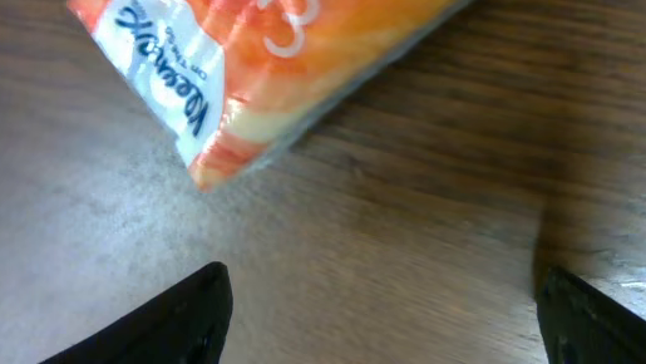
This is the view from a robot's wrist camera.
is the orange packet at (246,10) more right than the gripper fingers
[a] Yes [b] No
b
